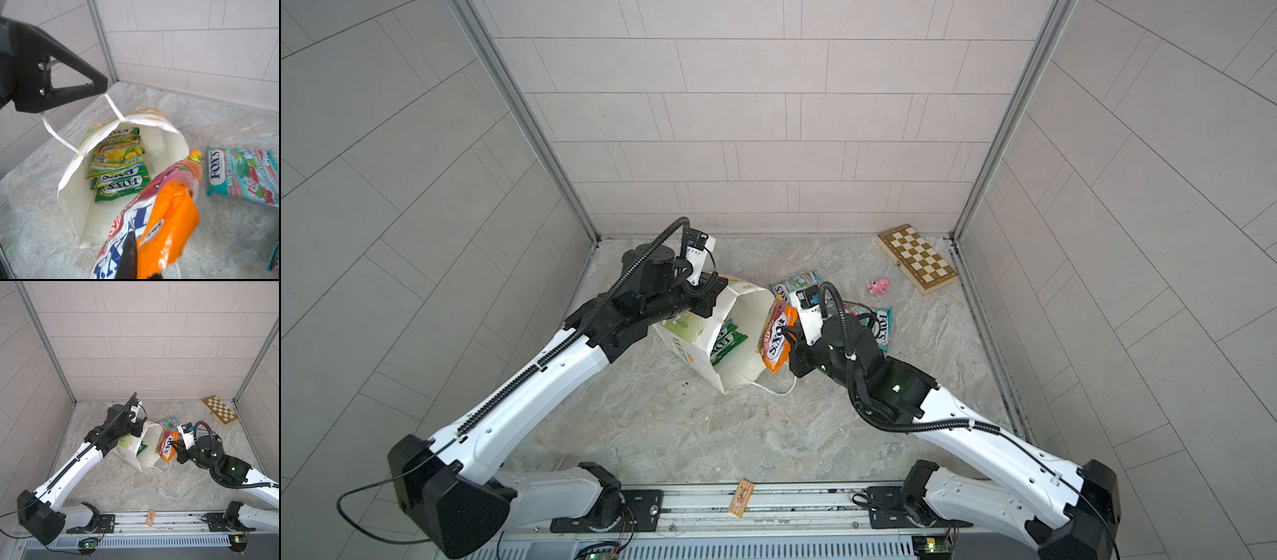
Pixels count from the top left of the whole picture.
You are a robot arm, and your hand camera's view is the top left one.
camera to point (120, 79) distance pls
Close to 85.3 centimeters.
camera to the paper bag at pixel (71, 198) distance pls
Close to 25.4 centimeters.
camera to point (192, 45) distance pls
Close to 52.9 centimeters.
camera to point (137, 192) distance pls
Close to 35.1 centimeters.
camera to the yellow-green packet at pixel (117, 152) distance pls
Close to 38.4 centimeters.
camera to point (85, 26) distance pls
Close to 67.6 centimeters.
